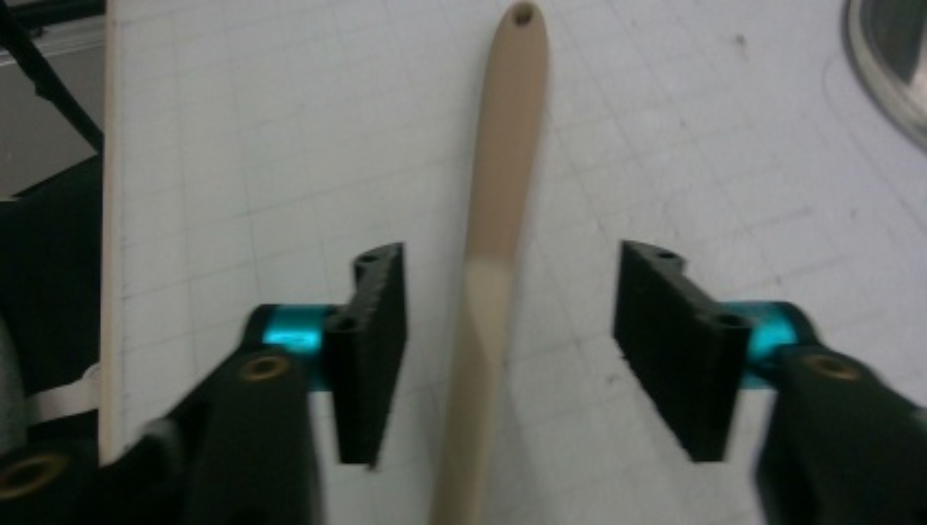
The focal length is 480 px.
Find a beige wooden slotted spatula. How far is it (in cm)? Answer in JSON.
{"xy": [517, 68], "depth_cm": 18.0}
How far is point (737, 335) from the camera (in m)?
0.07
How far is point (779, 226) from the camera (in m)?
0.16
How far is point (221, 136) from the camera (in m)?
0.19
